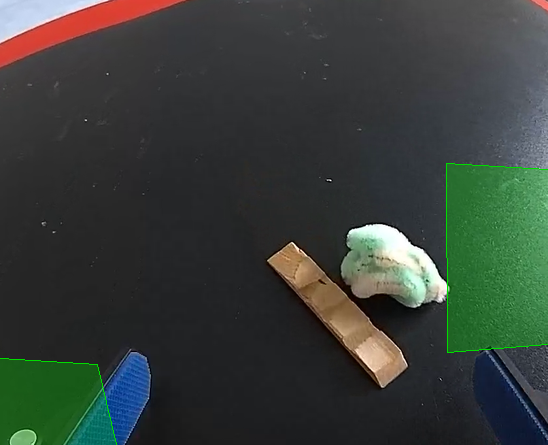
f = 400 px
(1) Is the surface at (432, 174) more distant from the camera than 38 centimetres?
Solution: no
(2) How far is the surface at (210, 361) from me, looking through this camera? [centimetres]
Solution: about 12.2 centimetres
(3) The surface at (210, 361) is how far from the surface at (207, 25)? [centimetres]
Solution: about 24.4 centimetres
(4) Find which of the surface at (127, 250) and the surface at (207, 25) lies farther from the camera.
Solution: the surface at (207, 25)
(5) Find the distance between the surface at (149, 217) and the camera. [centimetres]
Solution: about 15.9 centimetres
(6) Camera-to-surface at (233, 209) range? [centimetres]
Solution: about 16.0 centimetres
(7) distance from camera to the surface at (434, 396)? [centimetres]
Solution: about 11.0 centimetres
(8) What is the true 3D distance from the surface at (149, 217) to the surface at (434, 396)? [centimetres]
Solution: about 12.5 centimetres
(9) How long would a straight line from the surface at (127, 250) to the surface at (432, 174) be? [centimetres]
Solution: about 13.3 centimetres
